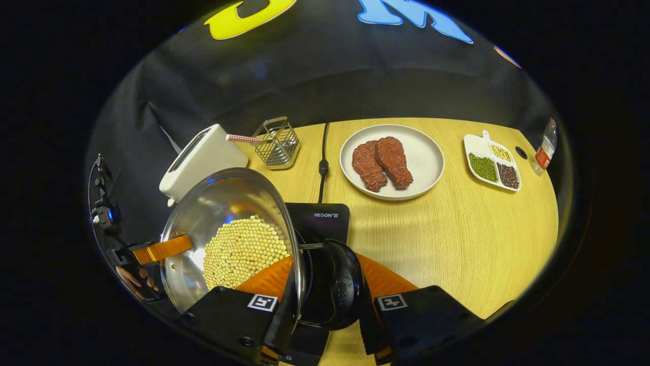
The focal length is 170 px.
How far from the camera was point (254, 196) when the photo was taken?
7.73 inches

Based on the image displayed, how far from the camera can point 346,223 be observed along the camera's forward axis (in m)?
0.200

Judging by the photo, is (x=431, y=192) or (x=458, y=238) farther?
(x=431, y=192)

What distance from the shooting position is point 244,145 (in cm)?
53.7

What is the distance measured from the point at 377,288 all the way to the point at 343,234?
111mm

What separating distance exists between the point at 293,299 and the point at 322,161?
28.3 centimetres

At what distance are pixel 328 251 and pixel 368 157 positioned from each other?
0.231 metres

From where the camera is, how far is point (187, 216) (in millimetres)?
198

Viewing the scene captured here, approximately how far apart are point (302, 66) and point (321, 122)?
0.703ft

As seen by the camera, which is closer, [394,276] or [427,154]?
[394,276]

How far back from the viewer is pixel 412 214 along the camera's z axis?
231mm

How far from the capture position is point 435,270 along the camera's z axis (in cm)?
16.4

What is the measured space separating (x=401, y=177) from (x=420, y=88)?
0.323m

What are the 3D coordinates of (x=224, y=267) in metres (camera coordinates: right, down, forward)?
(-0.148, 0.133, 0.176)

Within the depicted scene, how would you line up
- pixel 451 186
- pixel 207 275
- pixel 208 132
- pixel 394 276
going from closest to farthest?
pixel 394 276 → pixel 207 275 → pixel 451 186 → pixel 208 132

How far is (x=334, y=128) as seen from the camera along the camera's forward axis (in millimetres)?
437

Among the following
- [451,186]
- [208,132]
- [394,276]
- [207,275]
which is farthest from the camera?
[208,132]

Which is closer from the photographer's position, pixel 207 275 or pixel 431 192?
pixel 207 275

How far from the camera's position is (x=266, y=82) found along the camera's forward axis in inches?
14.46

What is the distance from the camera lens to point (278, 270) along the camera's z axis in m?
0.112

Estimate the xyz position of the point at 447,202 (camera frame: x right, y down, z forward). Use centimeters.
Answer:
(20.6, 3.0, 22.0)

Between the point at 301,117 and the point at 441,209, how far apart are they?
474 millimetres

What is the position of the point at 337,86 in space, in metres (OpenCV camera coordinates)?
(0.031, -0.312, 0.367)
